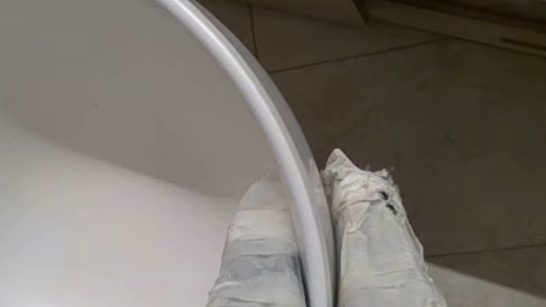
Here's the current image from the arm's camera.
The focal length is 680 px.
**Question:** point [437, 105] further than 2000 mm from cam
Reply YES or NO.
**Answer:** NO

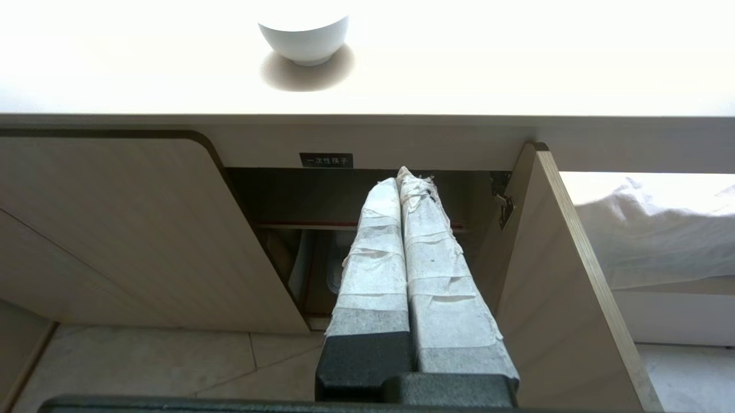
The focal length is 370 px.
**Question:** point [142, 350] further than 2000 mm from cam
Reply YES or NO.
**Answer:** NO

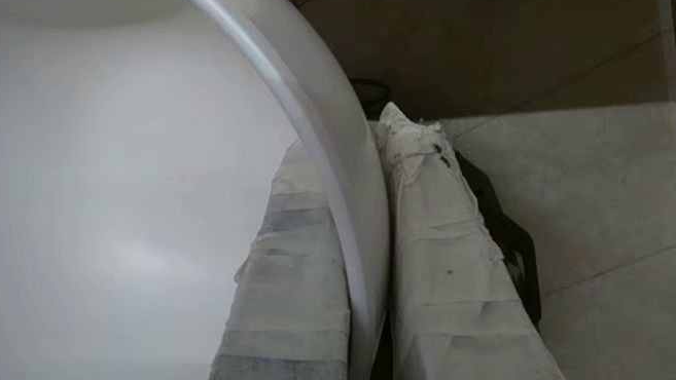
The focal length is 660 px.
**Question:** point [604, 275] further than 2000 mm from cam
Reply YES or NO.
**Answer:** NO

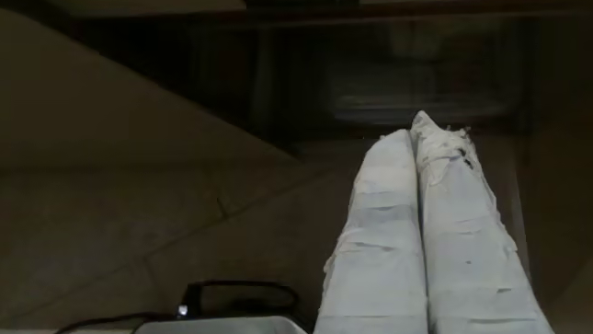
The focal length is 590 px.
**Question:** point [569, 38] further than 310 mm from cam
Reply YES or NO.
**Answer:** YES

